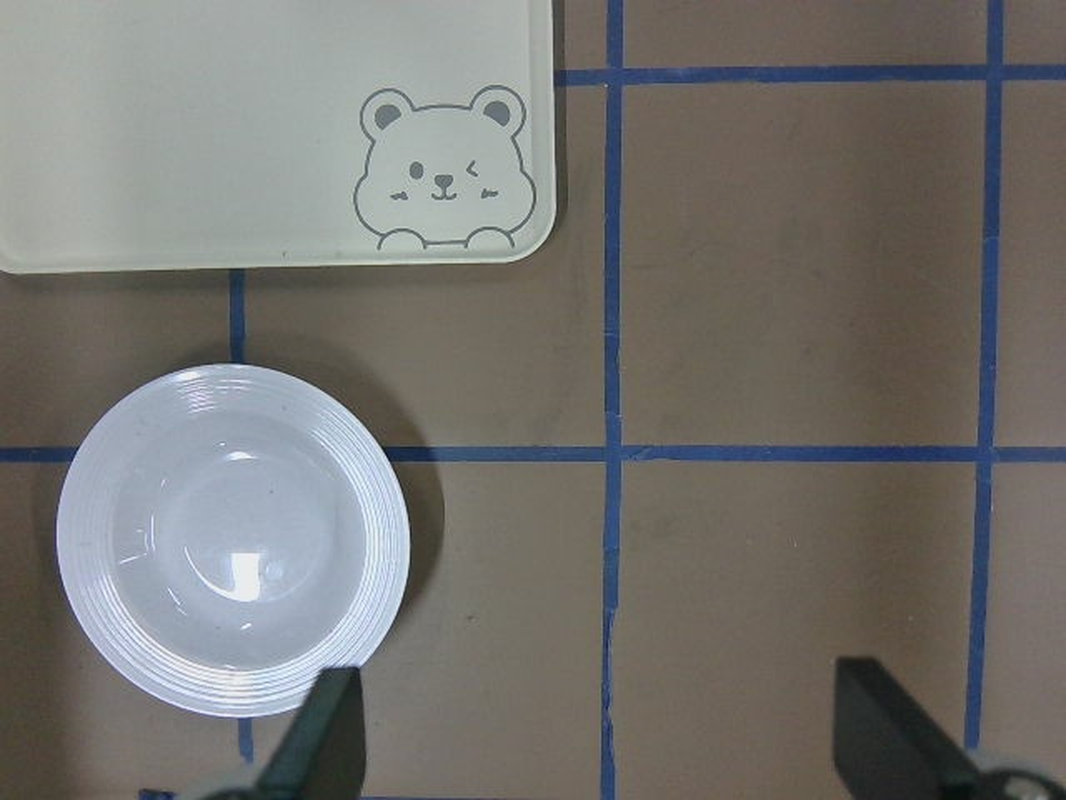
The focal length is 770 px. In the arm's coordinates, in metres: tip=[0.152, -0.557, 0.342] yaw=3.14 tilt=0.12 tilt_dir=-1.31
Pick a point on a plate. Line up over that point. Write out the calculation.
Plate: pixel (230, 529)
Going straight down, the gripper lands at: (574, 490)
Offset right in the image ~ -0.226 m
Offset up in the image ~ -0.019 m
Image right, in the arm's axes = (cos(yaw), sin(yaw)) = (cos(3.14), sin(3.14)) = (-1.000, 0.002)
Image up, in the arm's axes = (-sin(yaw), cos(yaw)) = (-0.002, -1.000)
Move = offset right * image right + offset up * image up = -0.226 * (-1.000, 0.002) + (-0.019) * (-0.002, -1.000) = (0.226, 0.019) m
Goal = tip + move = (0.152, -0.557) + (0.226, 0.019) = (0.378, -0.538) m
Distance to move = sqrt(0.226**2 + 0.019**2) = 0.227 m
Lined up to begin with (within 0.02 m)? 0.227 >= 0.02, so no
